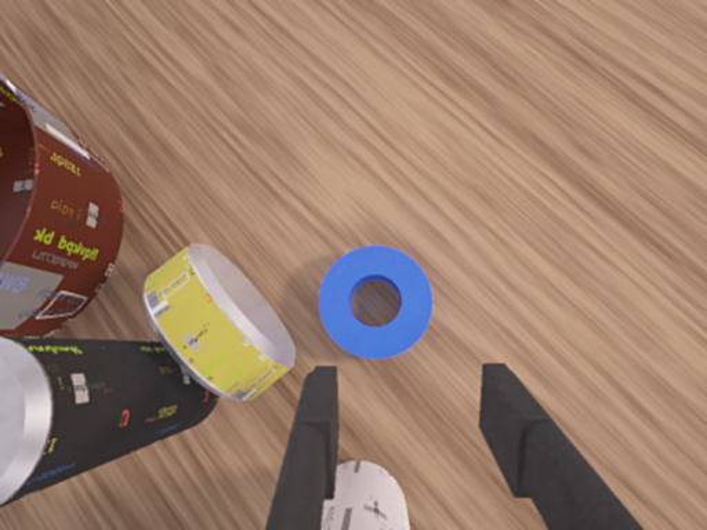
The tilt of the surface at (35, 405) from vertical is 45°.
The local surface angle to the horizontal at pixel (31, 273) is 89°.
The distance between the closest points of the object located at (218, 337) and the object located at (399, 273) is 21 mm.
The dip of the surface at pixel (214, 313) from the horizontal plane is 12°.
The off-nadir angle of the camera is 13°.
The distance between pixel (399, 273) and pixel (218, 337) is 111 mm.
